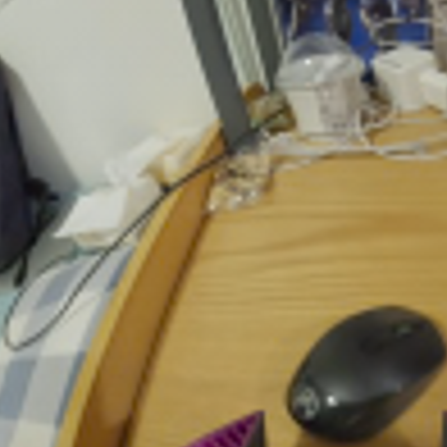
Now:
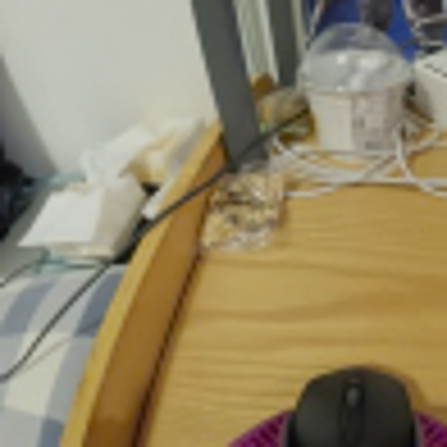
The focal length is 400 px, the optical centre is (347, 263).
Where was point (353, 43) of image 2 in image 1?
[316, 48]
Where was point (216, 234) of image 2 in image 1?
[218, 200]
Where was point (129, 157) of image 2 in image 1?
[147, 161]
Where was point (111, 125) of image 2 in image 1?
[128, 139]
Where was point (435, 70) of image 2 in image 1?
[388, 63]
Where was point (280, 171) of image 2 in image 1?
[267, 151]
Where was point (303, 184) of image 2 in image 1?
[286, 160]
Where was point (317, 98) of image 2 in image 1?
[292, 94]
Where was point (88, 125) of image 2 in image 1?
[108, 141]
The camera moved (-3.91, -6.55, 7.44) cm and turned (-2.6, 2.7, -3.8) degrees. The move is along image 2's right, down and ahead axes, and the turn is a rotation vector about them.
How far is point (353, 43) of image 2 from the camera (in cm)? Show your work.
In image 1: (316, 48)
Lens distortion: too large to triangulate
Estimated depth ≈ 28.8 cm
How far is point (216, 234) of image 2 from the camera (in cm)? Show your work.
In image 1: (218, 200)
Lens distortion: too large to triangulate
Estimated depth ≈ 29.1 cm
